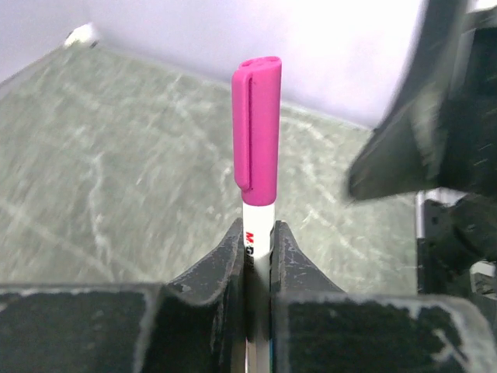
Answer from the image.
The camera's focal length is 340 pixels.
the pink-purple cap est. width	0.012 m
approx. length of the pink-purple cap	0.040 m
